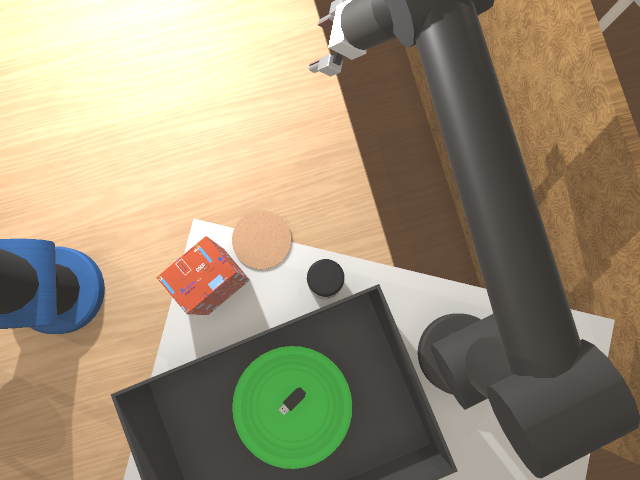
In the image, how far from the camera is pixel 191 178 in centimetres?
104.2

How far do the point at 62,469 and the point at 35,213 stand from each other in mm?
405

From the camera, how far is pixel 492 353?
742 millimetres

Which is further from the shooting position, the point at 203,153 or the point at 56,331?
the point at 203,153

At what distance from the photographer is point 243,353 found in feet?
3.292

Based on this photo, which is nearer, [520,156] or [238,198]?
[520,156]

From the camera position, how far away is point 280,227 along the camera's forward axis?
40.43 inches

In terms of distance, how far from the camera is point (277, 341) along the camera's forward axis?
100.6cm

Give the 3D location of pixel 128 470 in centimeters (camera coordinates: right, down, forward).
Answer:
(-29.5, 35.5, 98.4)

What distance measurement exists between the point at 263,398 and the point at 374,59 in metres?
1.292

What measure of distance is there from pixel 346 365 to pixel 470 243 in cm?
96.5

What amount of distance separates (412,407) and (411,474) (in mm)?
137

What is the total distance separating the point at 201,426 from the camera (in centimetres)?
99.0

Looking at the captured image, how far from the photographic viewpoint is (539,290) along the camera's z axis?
23.93 inches

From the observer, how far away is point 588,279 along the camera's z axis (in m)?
1.146

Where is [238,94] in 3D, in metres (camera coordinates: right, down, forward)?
(-0.135, -0.241, 1.060)

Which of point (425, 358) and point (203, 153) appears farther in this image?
point (203, 153)
